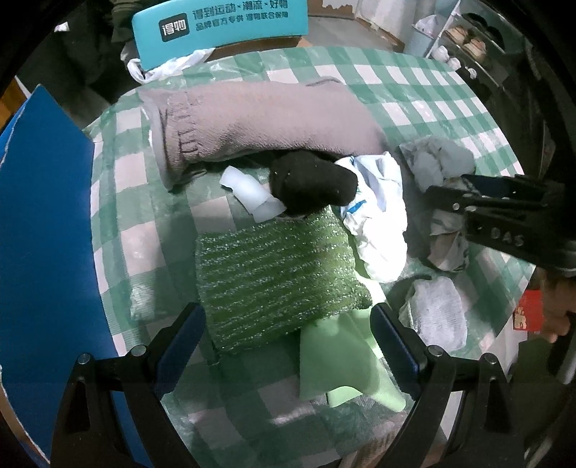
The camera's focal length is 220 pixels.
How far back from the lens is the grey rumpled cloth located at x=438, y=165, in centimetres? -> It's roughly 15.4 cm from the lens.
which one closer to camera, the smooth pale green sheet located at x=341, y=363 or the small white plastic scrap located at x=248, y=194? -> That's the smooth pale green sheet.
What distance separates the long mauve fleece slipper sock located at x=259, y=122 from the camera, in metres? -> Estimated at 0.115 m.
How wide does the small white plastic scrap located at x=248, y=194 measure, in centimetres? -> roughly 2.0 cm
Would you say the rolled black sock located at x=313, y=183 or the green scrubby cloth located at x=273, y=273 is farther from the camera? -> That would be the green scrubby cloth.
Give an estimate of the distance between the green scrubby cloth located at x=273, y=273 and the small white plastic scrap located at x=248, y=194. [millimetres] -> Around 57 mm, point to point.
